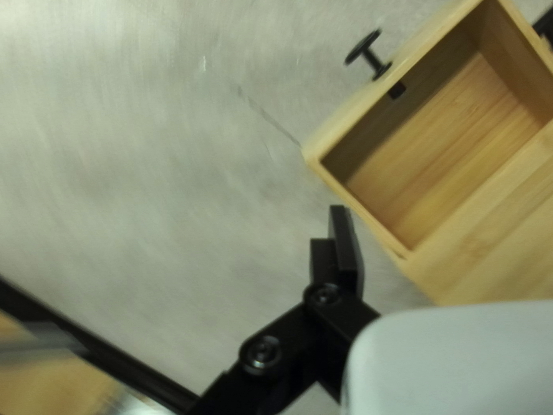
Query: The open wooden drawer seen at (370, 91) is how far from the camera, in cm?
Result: 26 cm
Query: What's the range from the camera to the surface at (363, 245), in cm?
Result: 44 cm
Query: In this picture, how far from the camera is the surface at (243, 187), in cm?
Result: 42 cm
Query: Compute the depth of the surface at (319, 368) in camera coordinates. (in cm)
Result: 10 cm
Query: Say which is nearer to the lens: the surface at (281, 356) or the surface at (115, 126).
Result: The surface at (281, 356)
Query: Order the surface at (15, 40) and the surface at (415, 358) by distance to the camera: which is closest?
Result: The surface at (415, 358)
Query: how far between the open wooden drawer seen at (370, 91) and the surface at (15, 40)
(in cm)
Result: 33 cm
